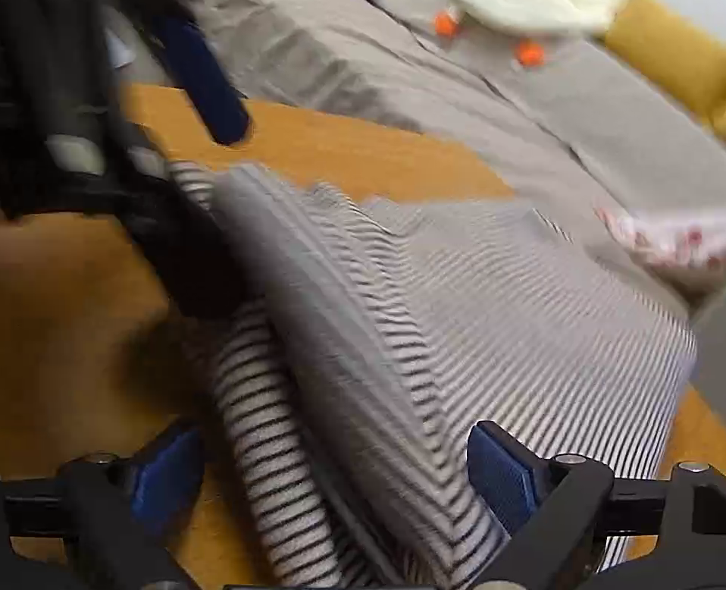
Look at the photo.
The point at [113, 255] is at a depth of 21.4cm.
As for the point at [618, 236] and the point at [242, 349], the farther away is the point at [618, 236].
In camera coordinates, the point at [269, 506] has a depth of 14.0cm.
